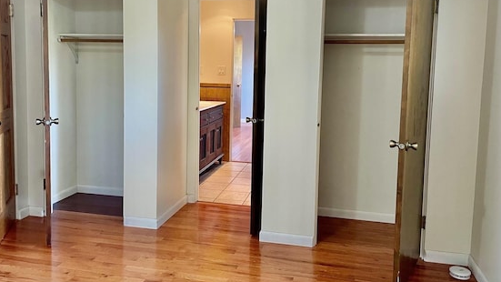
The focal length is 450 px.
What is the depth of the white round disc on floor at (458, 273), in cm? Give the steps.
Endpoints: (448, 271), (471, 274)
Actual span ≈ 15.5 cm
Span in pixels = √((471 − 448)² + (274 − 271)²) = 23 px
Depth = focal length × actual span / span in pixels = 450 × 15.5 / 23 = 303.3 cm
